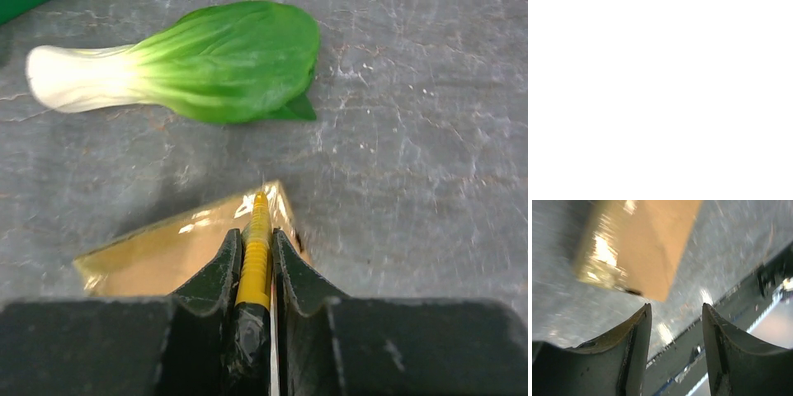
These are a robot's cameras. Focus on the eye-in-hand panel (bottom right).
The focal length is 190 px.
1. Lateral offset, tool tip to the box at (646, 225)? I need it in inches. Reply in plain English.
The left/right gap between the gripper fingers and the box at (646, 225) measures 1 inch to the left.
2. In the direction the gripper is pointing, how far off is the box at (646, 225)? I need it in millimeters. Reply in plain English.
Along where the gripper points, the separation between its tips and the box at (646, 225) is 80 millimeters.
